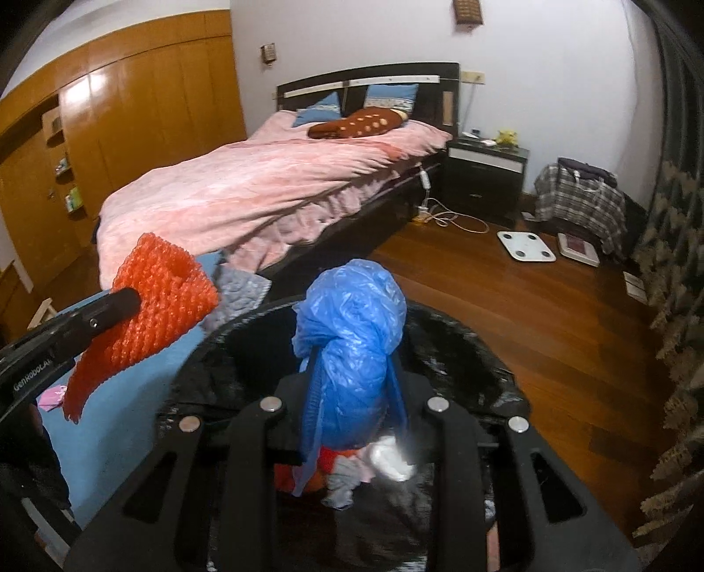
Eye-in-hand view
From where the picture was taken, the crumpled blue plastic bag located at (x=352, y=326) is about 0.1 m away.
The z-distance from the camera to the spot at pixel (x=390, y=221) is 1.4 m.
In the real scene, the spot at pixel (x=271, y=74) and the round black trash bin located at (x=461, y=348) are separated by 3.3 m, point to point.
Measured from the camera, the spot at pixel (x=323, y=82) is 1.9 m away.
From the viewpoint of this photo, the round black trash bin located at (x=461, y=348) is 0.3 m away.
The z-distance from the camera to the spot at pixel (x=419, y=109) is 1.6 m.
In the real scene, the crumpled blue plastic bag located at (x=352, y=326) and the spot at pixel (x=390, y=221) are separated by 1.3 m, point to point.
